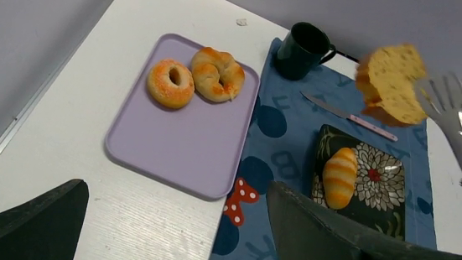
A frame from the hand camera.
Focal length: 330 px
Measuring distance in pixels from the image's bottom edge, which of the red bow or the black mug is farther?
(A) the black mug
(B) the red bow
(A)
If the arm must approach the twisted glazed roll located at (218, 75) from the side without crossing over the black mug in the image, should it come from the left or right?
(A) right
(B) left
(B)
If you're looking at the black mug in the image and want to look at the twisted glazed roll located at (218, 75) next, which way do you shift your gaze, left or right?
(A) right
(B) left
(B)
